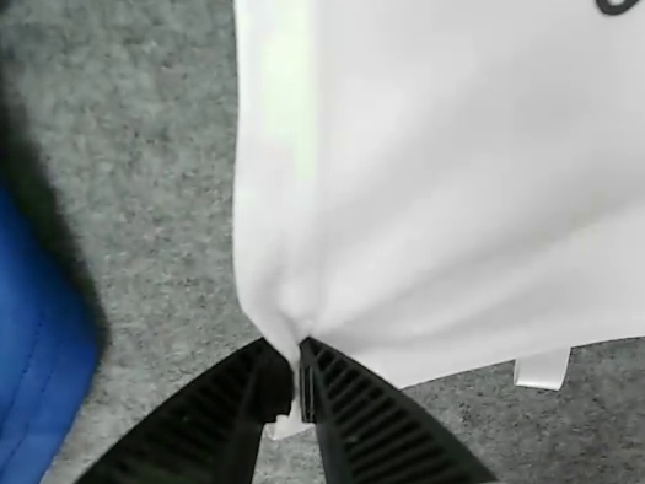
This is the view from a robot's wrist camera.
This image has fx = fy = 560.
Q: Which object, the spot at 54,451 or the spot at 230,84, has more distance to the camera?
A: spot at 54,451
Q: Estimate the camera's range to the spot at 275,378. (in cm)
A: 11.6
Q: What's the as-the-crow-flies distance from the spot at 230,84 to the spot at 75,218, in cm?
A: 5.0
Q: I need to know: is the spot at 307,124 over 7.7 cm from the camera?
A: Yes.
